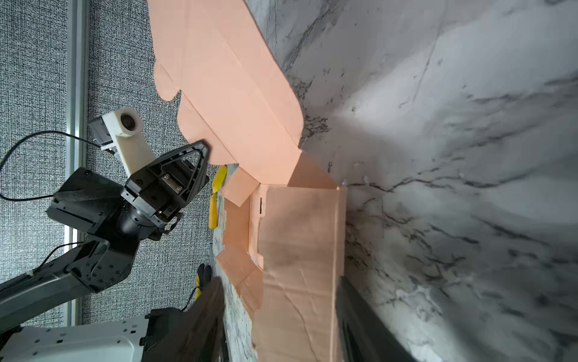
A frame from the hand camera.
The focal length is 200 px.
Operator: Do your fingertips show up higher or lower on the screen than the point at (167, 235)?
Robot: lower
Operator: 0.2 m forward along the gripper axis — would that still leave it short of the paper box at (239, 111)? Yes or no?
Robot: no
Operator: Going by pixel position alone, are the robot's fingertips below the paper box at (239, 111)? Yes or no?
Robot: yes
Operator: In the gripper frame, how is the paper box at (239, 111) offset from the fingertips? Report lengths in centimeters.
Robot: left 3.4 cm, then up 5.9 cm, then forward 9.9 cm
